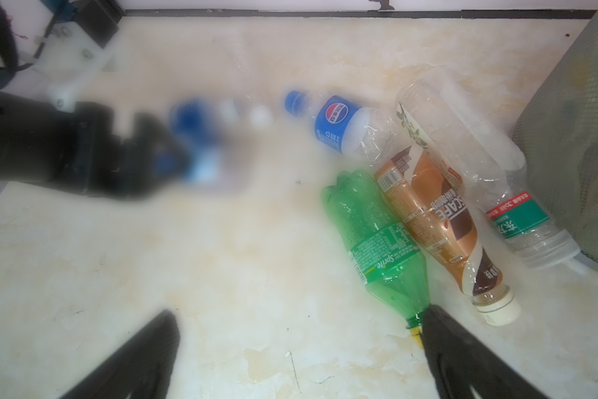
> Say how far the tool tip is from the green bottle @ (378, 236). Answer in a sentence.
The Euclidean distance from the gripper fingertips to the green bottle @ (378, 236) is 152 mm.
